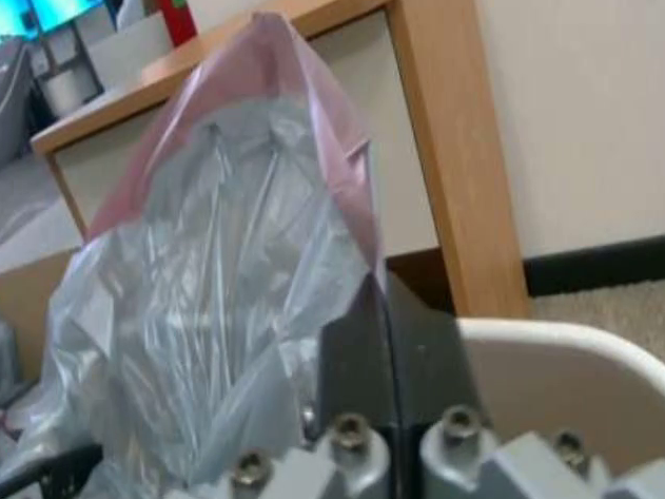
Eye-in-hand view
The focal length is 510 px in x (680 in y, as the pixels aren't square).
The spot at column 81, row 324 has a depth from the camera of 0.23 meters.
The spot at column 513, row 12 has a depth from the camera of 0.66 meters.
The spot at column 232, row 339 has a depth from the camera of 0.20 meters.
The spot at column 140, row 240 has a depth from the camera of 0.23 meters.
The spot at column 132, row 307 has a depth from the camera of 0.22 meters.
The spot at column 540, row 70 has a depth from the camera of 0.67 meters.
